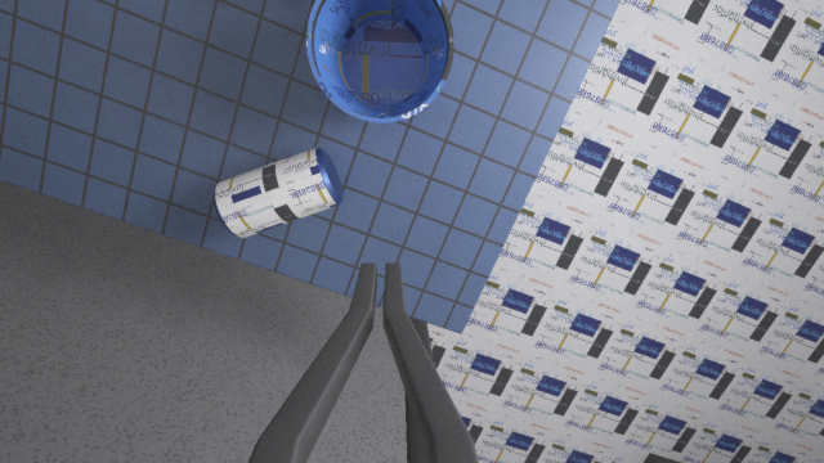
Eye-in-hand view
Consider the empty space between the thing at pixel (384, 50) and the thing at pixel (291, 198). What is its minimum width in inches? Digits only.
2.3
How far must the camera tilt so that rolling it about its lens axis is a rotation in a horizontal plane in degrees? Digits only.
16
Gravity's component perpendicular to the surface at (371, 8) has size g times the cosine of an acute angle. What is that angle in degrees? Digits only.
80
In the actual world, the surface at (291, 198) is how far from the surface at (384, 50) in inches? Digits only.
7.4
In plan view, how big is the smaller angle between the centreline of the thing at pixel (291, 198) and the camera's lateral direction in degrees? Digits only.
19
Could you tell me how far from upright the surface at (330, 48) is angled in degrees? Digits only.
9
